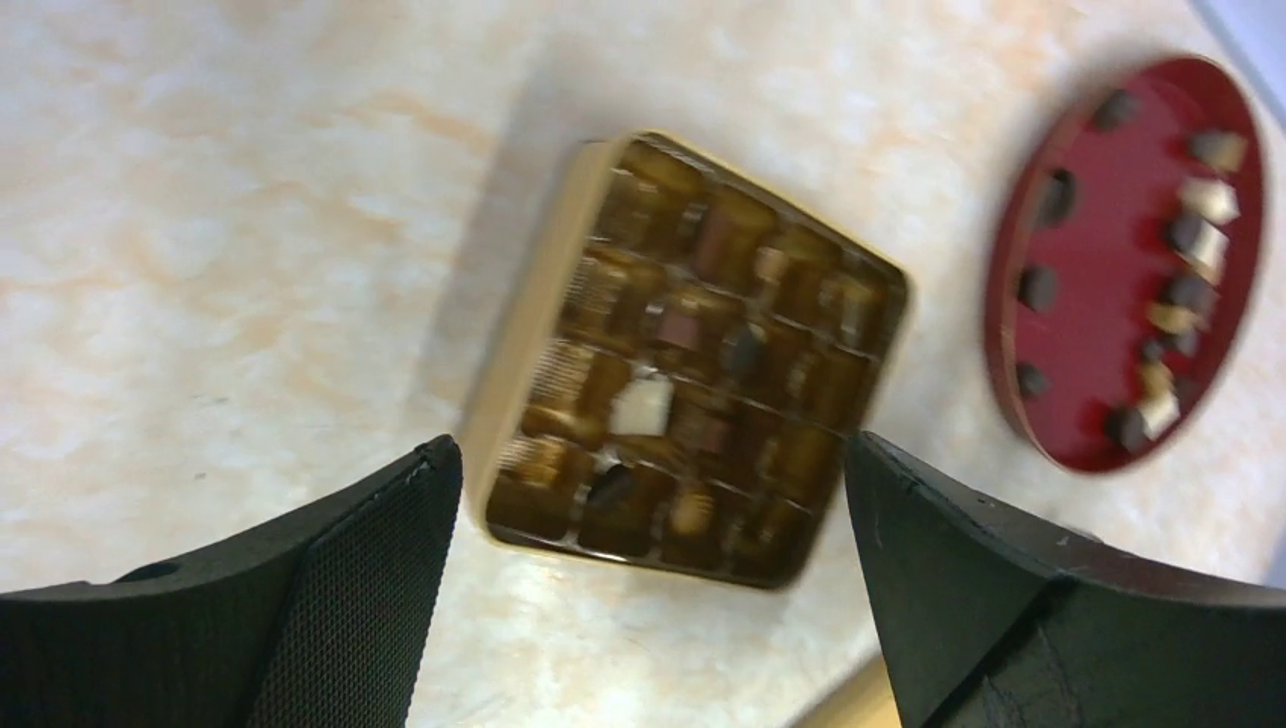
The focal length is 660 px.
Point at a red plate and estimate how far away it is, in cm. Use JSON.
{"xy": [1104, 251], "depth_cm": 47.6}
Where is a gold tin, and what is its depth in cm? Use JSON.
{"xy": [702, 302], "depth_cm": 29.9}
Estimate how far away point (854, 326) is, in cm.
33.2
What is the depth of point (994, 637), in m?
0.084
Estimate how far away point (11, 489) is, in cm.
24.1
